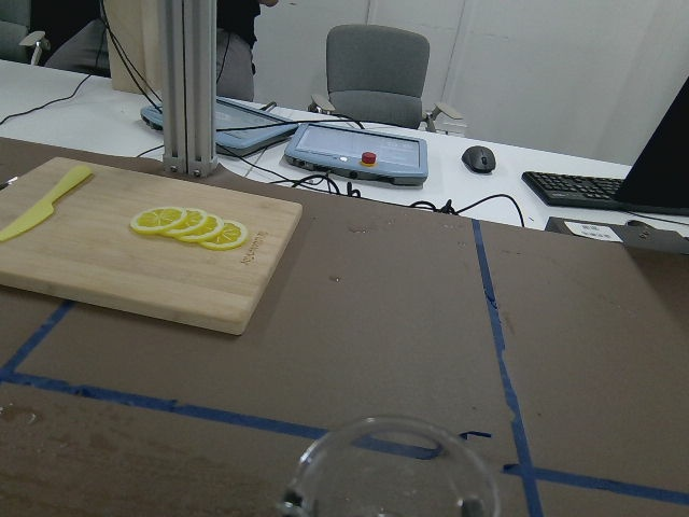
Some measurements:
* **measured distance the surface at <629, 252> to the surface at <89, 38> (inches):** 60
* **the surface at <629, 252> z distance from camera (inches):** 27
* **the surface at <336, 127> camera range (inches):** 46
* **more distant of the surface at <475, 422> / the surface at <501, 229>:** surface at <501, 229>
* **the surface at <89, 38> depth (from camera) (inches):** 57
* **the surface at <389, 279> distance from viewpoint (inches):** 21
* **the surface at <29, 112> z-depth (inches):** 42
